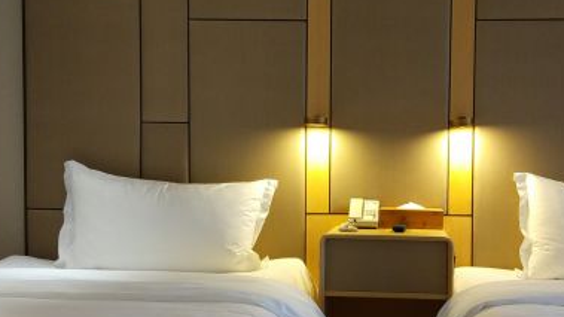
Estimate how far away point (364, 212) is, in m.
2.70
